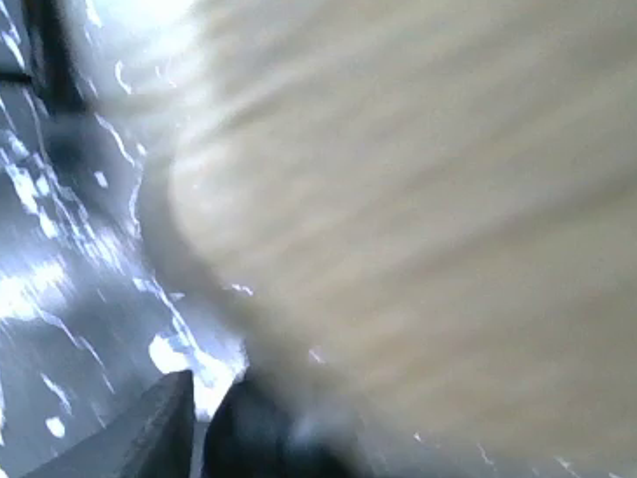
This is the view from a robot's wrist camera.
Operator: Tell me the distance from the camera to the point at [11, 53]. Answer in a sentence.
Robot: Looking through the camera, the point at [11, 53] is about 36.3 cm away.
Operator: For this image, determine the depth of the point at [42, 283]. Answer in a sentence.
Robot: In this image, the depth of the point at [42, 283] is roughly 30.5 cm.
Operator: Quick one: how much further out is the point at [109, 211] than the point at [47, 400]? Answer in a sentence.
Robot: The point at [109, 211] sits deeper in the scene than the point at [47, 400], by 5.1 cm.
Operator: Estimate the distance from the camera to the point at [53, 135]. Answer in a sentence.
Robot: In camera coordinates, the point at [53, 135] has a depth of 34.5 cm.
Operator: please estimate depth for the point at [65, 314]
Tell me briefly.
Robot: The point at [65, 314] is at a depth of 30.0 cm.
